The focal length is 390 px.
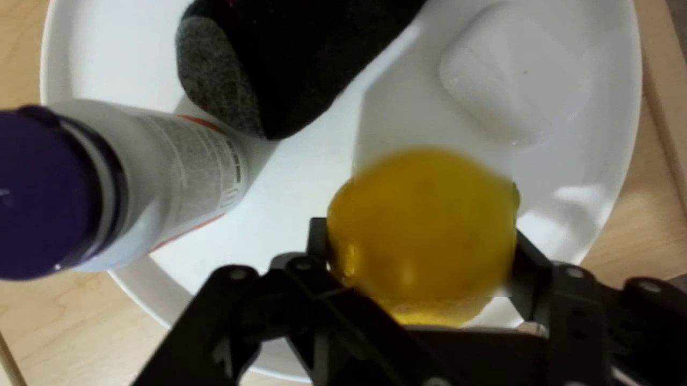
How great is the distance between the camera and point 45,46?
0.603 feet

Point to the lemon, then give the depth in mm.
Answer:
(424, 214), 133 mm

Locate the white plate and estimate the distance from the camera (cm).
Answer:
(306, 177), 19.5 cm

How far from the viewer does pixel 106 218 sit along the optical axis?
9.4cm

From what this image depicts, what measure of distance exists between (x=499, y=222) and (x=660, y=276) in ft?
0.428

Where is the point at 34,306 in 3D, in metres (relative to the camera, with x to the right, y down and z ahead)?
(-0.165, 0.060, 0.211)

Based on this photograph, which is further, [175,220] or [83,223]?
[175,220]

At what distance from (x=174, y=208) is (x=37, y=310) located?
0.512 feet

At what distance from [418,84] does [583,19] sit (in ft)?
0.254

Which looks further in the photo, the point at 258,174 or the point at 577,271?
the point at 258,174

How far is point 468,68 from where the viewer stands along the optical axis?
0.553 feet

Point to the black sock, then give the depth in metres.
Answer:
[300, 58], 0.168 metres

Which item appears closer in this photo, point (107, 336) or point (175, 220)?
point (175, 220)

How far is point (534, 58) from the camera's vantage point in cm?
16.4

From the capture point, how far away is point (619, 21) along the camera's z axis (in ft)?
0.563

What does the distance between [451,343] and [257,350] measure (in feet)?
0.190

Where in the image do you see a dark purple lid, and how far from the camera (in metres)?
(48, 193), 0.088 metres

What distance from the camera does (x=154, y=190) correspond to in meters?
0.108

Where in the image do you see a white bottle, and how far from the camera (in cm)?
(183, 171), 12.4 cm

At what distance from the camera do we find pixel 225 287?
106 mm

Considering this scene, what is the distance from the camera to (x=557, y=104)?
6.57 inches

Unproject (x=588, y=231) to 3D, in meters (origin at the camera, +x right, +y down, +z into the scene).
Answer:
(0.112, 0.017, 0.181)
